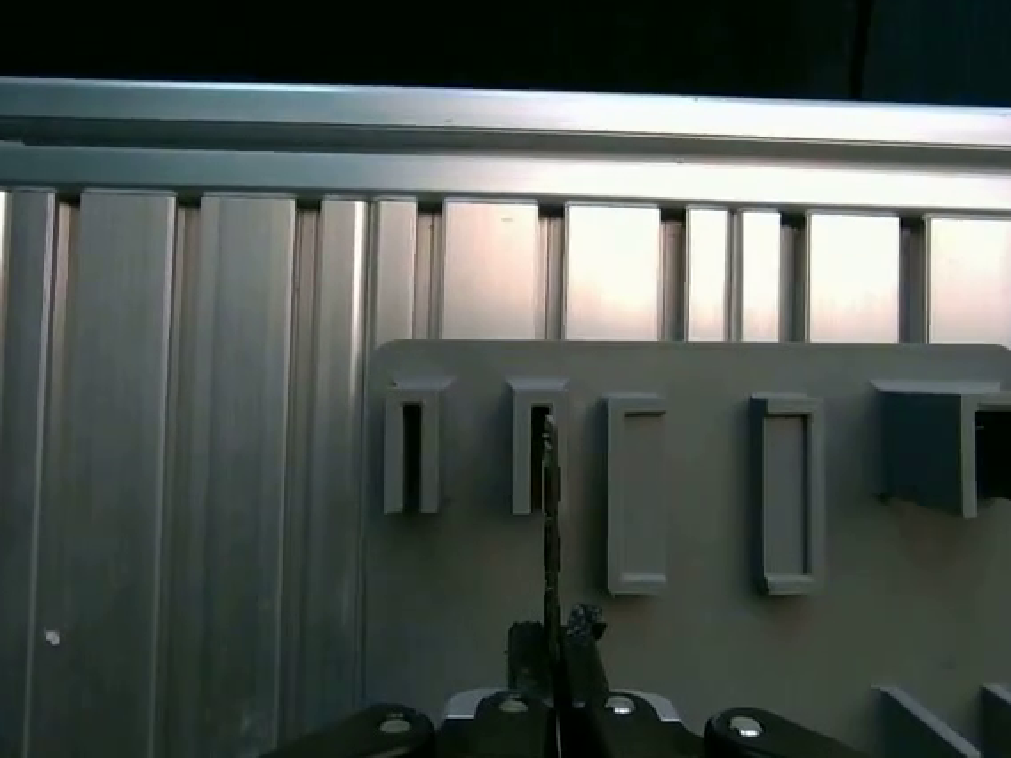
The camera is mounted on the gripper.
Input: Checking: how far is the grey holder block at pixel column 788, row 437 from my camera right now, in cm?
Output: Along the camera's viewing axis, the grey holder block at pixel column 788, row 437 is 21.3 cm out.
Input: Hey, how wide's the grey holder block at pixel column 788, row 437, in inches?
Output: The estimated width of the grey holder block at pixel column 788, row 437 is 0.8 in.
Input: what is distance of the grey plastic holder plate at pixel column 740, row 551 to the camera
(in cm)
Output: The z-distance from the camera to the grey plastic holder plate at pixel column 740, row 551 is 22.0 cm.
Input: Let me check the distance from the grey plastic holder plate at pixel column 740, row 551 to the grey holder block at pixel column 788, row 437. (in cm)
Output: The segment joining the grey plastic holder plate at pixel column 740, row 551 and the grey holder block at pixel column 788, row 437 has a length of 3.9 cm.
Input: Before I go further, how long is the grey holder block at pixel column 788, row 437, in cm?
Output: Lengthwise, the grey holder block at pixel column 788, row 437 comes in at around 5.9 cm.
